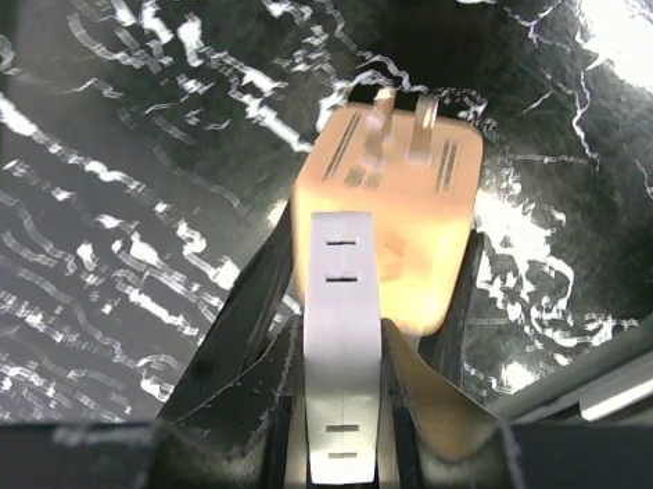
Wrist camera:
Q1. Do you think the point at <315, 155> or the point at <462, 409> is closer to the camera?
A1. The point at <462, 409>.

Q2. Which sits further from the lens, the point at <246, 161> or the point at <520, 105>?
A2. The point at <246, 161>.

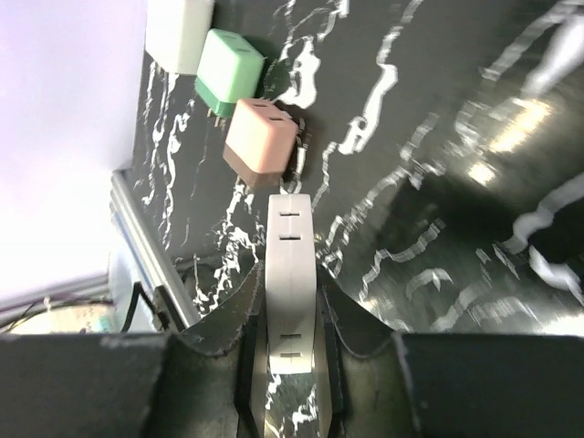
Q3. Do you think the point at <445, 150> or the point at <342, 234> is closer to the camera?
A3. The point at <445, 150>.

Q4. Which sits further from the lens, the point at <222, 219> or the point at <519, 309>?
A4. The point at <222, 219>.

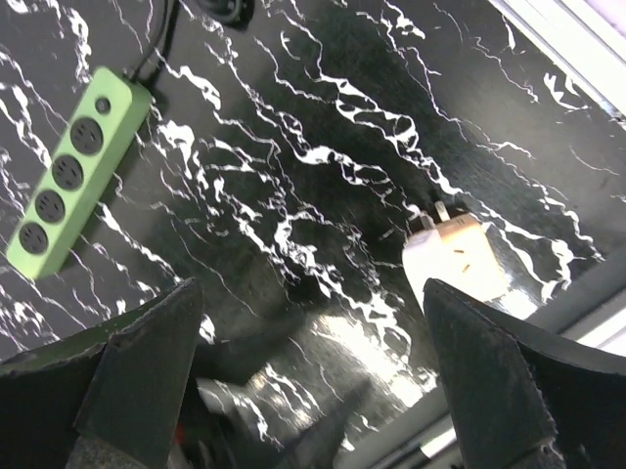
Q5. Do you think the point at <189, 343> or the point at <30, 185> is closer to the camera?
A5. The point at <189, 343>.

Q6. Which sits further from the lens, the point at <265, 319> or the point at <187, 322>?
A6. The point at <265, 319>.

